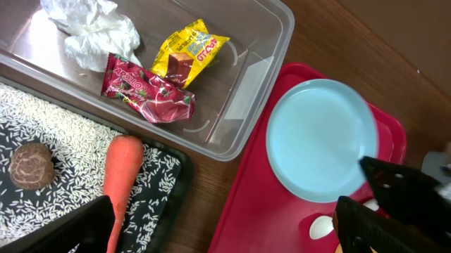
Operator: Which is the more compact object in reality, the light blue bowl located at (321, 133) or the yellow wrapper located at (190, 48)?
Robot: The yellow wrapper
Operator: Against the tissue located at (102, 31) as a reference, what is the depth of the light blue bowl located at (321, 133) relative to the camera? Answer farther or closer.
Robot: Farther
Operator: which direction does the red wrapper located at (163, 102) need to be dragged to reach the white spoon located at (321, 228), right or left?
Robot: Right
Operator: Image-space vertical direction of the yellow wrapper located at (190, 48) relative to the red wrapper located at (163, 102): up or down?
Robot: Up
